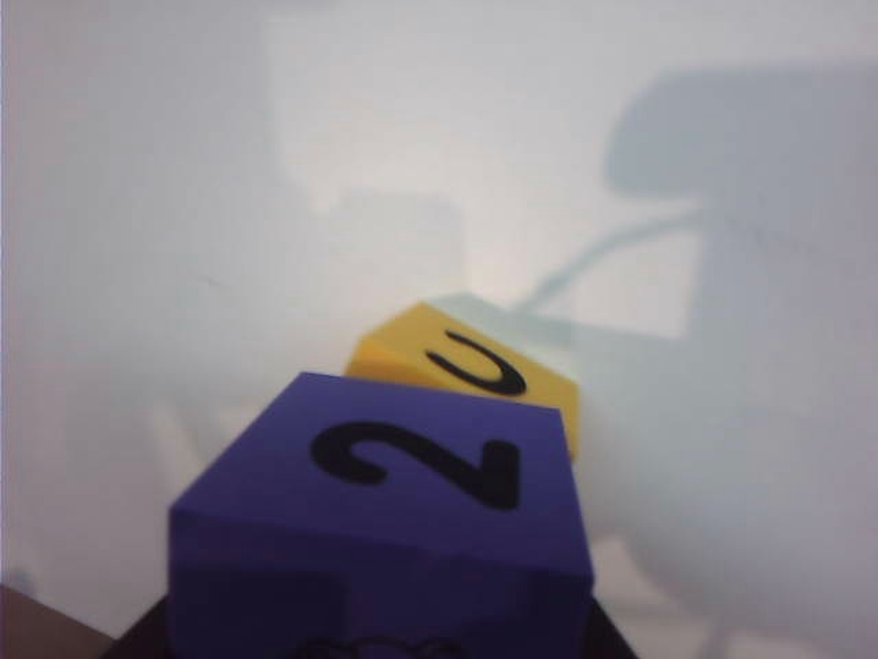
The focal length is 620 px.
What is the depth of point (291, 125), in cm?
17.2
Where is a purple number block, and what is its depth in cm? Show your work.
Location: (379, 521)
Edge pixels: (170, 516), (580, 516)
Span in the image = 580 - 170 = 410 px
Actual span ~ 5.3 cm
Distance = focal length * actual span / span in the image = 620 * 5.3 / 410 = 8.0 cm
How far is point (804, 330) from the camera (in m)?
0.16
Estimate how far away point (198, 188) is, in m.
0.18
